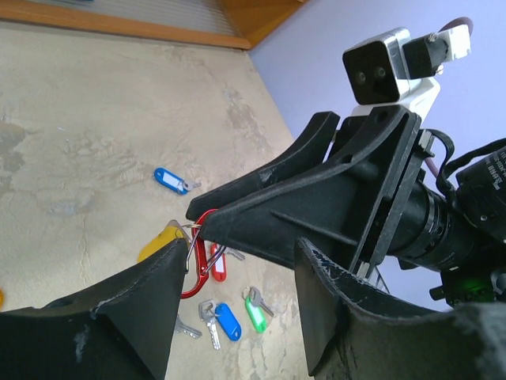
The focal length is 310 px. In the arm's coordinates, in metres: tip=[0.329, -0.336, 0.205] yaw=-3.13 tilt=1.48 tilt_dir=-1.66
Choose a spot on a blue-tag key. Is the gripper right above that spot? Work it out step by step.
Blue-tag key: at (227, 321)
Where the gripper would land: (240, 244)
Gap right in the image ≈ 0.156 m, ignoring height (the point only appears left of the landing spot because of the viewpoint)
Gap up in the image ≈ 0.016 m, ignoring height (the point only appears below the landing spot because of the viewpoint)
Image right, in the arm's axes = (cos(yaw), sin(yaw)) = (cos(-3.13), sin(-3.13)) = (-1.000, -0.012)
Image up, in the arm's axes = (-sin(yaw), cos(yaw)) = (0.012, -1.000)
Move = gap right × image right + gap up × image up = 0.156 × (-1.000, -0.012) + 0.016 × (0.012, -1.000) = (-0.156, -0.018) m
Target = tip + move = (0.329, -0.336) + (-0.156, -0.018) = (0.173, -0.354) m
Length of the move = √((-0.156)² + (-0.018)²) = 0.157 m
Lined up (within 0.02 m)? 0.157 ≥ 0.02, so no
